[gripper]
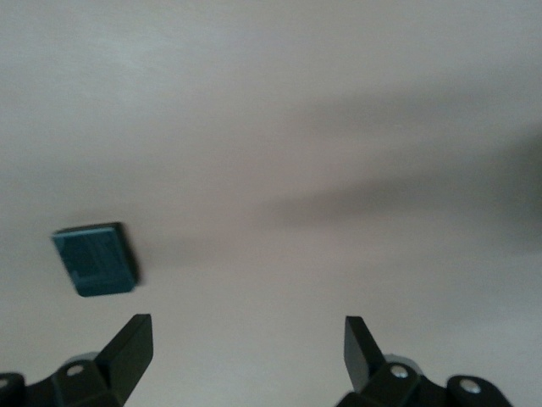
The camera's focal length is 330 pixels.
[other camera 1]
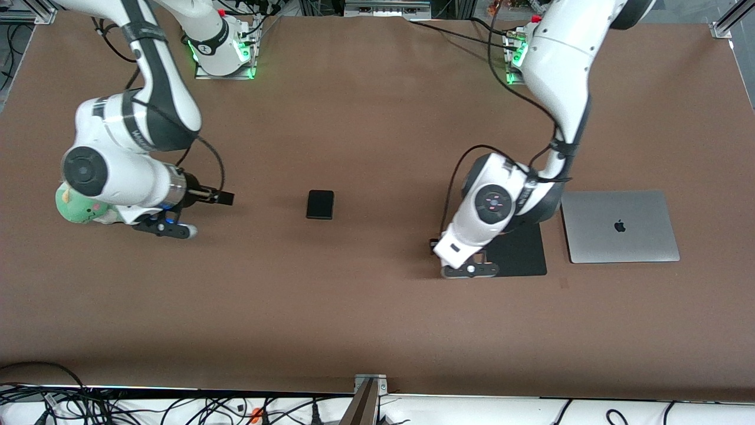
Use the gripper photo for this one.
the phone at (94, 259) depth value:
36 cm
